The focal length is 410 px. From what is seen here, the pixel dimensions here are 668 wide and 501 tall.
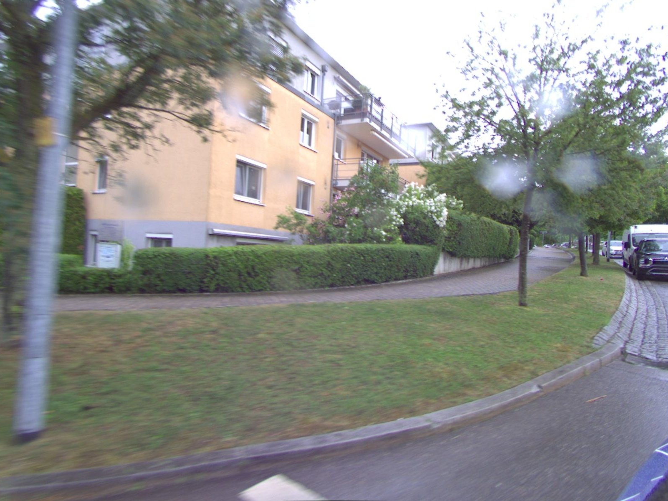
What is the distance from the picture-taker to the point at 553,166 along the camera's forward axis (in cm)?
786

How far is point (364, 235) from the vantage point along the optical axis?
556 inches

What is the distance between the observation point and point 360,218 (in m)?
15.0

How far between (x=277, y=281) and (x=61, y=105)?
25.0 feet

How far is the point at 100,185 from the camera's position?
16.2 m

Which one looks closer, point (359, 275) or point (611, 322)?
point (611, 322)

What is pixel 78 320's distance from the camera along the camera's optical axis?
5490 millimetres

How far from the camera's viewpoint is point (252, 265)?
34.0ft

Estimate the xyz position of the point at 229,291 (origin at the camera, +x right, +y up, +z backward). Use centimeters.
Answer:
(-257, -97, -1022)

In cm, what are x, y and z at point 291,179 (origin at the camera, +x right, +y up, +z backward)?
(-172, 279, -1684)

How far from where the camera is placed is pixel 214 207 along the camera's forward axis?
43.2 feet

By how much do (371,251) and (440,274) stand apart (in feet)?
13.3

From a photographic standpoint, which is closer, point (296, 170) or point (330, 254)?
point (330, 254)

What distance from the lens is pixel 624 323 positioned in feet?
24.0

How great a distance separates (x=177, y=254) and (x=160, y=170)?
5532 millimetres

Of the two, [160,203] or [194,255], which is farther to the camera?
[160,203]

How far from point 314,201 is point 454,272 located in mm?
6799

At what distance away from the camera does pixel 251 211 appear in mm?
14725

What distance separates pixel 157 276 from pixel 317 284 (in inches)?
158

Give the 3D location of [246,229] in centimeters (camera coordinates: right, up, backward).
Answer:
(-308, 72, -1455)

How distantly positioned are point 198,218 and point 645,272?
17437 millimetres

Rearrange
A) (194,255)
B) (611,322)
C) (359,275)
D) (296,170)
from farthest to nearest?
(296,170), (359,275), (194,255), (611,322)

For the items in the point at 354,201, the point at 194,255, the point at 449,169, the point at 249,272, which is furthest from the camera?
the point at 354,201
